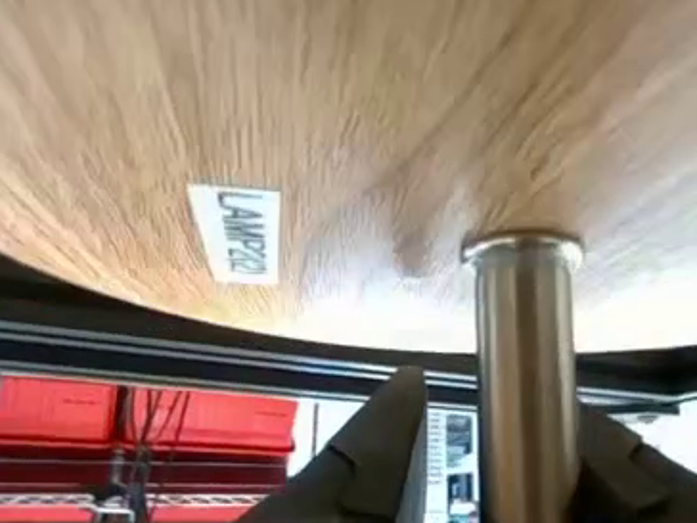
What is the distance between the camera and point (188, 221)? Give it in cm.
8.6 cm

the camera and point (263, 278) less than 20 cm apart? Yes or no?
Yes

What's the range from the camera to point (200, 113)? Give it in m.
0.063 m

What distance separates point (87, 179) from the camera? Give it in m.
0.077 m

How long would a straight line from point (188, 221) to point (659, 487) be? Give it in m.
0.066 m

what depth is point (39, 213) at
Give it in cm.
8.6 cm

